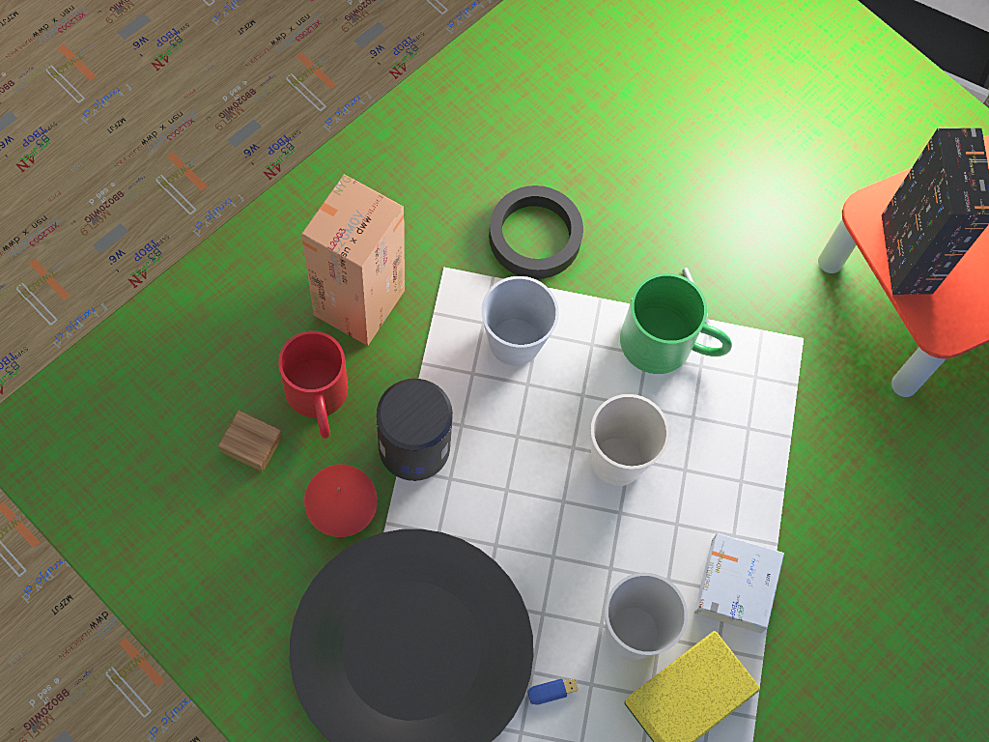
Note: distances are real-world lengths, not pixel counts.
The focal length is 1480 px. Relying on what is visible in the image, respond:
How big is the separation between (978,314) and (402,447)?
0.59 metres

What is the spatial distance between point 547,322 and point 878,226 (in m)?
0.35

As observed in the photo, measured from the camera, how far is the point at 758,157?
5.522 feet

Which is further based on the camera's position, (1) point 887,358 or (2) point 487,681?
(1) point 887,358

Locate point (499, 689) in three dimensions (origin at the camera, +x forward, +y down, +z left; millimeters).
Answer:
(1440, 309, -5)

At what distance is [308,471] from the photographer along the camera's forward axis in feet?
5.00

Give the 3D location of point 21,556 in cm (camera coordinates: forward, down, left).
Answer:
(217.7, 27.3, 69.5)

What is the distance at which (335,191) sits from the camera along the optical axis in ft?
4.66

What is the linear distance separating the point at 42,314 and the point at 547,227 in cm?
102.5

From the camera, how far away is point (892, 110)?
1715 mm

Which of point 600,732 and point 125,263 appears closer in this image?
point 600,732

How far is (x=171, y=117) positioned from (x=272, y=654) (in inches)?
49.54

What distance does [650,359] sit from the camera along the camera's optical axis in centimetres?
154.7

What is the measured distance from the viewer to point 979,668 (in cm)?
148.6

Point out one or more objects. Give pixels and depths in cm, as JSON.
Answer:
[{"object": "box", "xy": [937, 211], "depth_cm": 135.6}, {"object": "sponge", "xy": [692, 693], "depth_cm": 142.3}]

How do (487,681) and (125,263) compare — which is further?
(125,263)

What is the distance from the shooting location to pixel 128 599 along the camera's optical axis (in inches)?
57.73

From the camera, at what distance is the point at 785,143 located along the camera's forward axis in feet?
5.55
